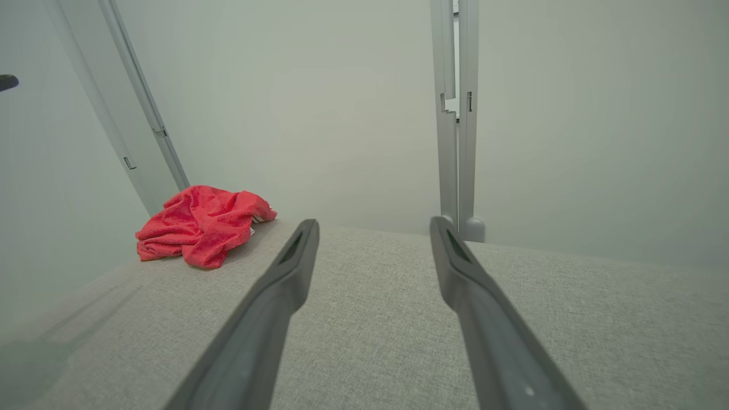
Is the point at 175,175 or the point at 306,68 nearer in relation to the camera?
the point at 306,68

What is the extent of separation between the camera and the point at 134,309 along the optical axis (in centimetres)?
30.1

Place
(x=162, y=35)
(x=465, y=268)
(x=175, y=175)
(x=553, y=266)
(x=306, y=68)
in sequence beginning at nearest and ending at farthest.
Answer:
(x=465, y=268), (x=553, y=266), (x=306, y=68), (x=162, y=35), (x=175, y=175)

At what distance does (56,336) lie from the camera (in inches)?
11.25

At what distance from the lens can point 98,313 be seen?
12.22 inches

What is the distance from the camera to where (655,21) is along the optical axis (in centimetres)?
36.3

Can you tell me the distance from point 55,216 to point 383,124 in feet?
2.629

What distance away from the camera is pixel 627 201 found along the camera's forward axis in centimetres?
46.9

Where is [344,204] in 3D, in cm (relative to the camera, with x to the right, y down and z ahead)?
(-5.1, 0.1, 77.0)

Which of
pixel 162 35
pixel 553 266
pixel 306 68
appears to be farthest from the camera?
pixel 162 35

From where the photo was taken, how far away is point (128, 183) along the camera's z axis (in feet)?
2.489

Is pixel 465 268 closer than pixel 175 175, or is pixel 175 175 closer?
pixel 465 268

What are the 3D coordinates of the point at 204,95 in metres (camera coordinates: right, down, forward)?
(-0.480, -0.329, 0.836)

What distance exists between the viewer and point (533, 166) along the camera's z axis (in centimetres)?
51.7

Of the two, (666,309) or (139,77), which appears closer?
(666,309)

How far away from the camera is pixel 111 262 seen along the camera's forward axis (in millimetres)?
734

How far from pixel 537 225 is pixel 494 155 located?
168 mm

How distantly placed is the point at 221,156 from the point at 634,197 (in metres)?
1.054

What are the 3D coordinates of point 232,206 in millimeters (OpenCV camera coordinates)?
(-214, 4, 456)

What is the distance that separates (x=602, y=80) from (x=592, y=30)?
0.247 feet

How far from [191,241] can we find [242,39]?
559mm

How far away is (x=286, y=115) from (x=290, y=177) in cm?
18.1

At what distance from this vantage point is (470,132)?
1.786ft
